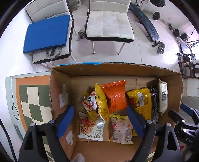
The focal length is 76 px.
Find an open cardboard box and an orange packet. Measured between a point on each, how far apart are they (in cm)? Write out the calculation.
Open cardboard box: pixel (62, 89), depth ≈ 15.8 cm
Orange packet: pixel (115, 96), depth ≈ 18.5 cm
Offset in the image plane ≈ 12.5 cm
Depth offset = 18.5 - 15.8 = 2.7 cm
Distance = √(offset in the image plane² + depth offset²) = √(12.5² + 2.7²) = 12.8 cm
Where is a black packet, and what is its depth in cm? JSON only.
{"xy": [154, 103], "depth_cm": 18.8}
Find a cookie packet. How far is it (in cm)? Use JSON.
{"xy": [91, 128], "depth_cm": 19.4}
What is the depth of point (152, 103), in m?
0.187
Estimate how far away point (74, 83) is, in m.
0.215
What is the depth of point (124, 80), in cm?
22.1
